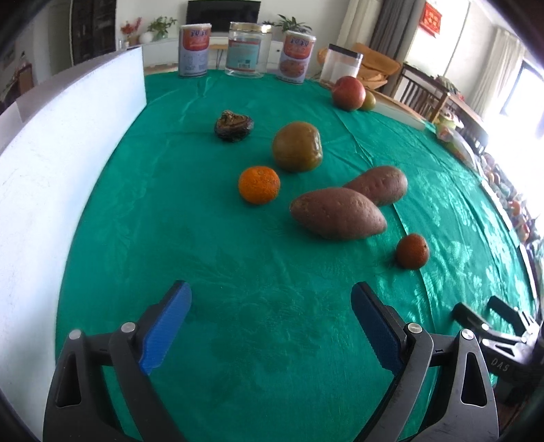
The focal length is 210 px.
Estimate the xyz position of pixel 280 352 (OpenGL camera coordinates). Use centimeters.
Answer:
(0.5, -7.6, -10.6)

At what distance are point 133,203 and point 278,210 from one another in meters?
0.120

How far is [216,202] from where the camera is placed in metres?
0.161

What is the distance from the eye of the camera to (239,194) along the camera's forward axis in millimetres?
170

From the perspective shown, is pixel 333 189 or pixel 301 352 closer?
pixel 301 352

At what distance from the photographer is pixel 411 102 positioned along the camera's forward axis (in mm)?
1604

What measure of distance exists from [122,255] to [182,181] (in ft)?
0.263

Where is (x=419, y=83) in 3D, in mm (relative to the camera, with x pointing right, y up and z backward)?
(1531, 1428, -1440)

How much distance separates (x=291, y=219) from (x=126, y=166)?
16.6 cm

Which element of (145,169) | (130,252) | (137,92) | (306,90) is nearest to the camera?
(130,252)

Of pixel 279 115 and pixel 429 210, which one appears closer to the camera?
pixel 429 210

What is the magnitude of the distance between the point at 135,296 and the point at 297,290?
0.105 meters

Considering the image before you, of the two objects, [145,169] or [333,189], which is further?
[145,169]

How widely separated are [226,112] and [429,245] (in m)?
0.255

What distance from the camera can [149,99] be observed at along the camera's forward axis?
0.846 ft

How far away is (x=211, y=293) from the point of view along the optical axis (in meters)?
0.120

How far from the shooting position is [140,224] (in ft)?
0.447

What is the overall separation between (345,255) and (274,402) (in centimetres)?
11.5

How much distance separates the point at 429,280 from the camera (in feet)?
0.502

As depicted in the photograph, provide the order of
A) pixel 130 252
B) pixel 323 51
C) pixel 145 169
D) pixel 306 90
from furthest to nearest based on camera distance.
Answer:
pixel 323 51
pixel 306 90
pixel 145 169
pixel 130 252

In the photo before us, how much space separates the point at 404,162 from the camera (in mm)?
272

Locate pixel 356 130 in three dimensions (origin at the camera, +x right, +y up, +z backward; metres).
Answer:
(0.134, 0.143, -0.294)

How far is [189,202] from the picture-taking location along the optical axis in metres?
0.156
